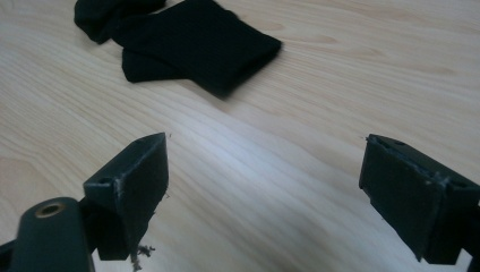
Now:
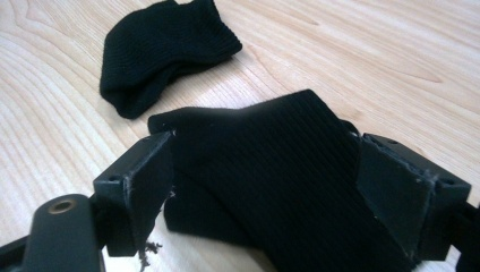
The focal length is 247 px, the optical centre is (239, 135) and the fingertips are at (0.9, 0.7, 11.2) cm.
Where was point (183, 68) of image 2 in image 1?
[131, 9]
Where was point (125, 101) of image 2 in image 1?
[93, 29]
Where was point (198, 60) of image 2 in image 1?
[140, 0]
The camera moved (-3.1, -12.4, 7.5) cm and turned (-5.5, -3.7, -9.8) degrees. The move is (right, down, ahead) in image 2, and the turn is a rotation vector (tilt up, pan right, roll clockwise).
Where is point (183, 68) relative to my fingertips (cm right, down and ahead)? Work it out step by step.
In image 1: (131, 9)
Lens distortion: small
Corrected for the turn = (131, 9) rotated by (5.5, 3.7, 9.8) degrees = (169, -35)
Parallax in y = -35 − 68 = -103 px
Pixels from centre = -35 − 135 = -170 px
Depth = (focal length × move down − pixels from centre × move ahead) ÷ parallax = (247 × (-12.4) − (-170) × 7.5) ÷ (-103) = (-3062.8 − (-1275)) ÷ (-103) = -1787.8 ÷ (-103) = 17.4 cm
Right of the camera = (x − centre x) × depth ÷ focal length = (183 − 239) × 17.4 ÷ 247 = -3.9 cm
Down from the camera = (y − centre y) × depth ÷ focal length = (68 − 135) × 17.4 ÷ 247 = -4.7 cm
Offset = (right, down, depth) − fingertips = (-3.9, -4.7, 17.4) − (0.9, 0.7, 11.2) = (-4.8, -5.4, 6.2) cm
Between the fingers? no
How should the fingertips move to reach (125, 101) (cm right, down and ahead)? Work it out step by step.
In image 1: (93, 29)
Lens distortion: small
Corrected for the turn = (93, 29) rotated by (5.5, 3.7, 9.8) degrees = (129, -19)
Parallax in y = -19 − 101 = -120 px
Pixels from centre = -19 − 135 = -154 px
Depth = (focal length × move down − pixels from centre × move ahead) ÷ parallax = (247 × (-12.4) − (-154) × 7.5) ÷ (-120) = (-3062.8 − (-1155)) ÷ (-120) = -1907.8 ÷ (-120) = 15.9 cm
Right of the camera = (x − centre x) × depth ÷ focal length = (125 − 239) × 15.9 ÷ 247 = -7.3 cm
Down from the camera = (y − centre y) × depth ÷ focal length = (101 − 135) × 15.9 ÷ 247 = -2.2 cm
Offset = (right, down, depth) − fingertips = (-7.3, -2.2, 15.9) − (0.9, 0.7, 11.2) = (-8.2, -2.9, 4.7) cm
Between the fingers? no
